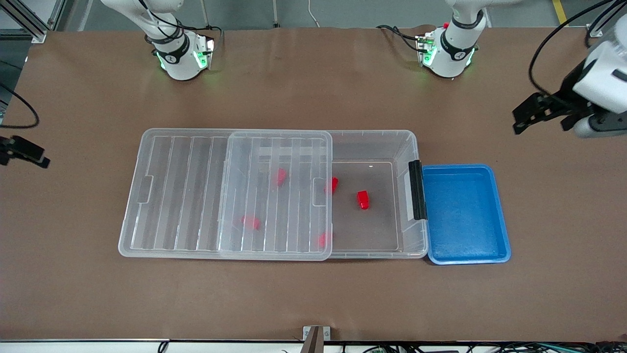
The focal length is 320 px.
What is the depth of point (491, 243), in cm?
105.5
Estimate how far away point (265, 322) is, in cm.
98.0
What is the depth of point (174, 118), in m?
1.24
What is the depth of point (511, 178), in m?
1.14
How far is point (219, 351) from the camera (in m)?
0.97
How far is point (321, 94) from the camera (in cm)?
125.5
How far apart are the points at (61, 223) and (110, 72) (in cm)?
63.7
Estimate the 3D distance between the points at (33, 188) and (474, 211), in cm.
157.2
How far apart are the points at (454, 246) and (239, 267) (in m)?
0.71
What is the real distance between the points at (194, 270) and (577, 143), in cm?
145.5
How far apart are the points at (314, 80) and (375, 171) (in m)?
0.45
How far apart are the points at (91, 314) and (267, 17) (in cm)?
229.5
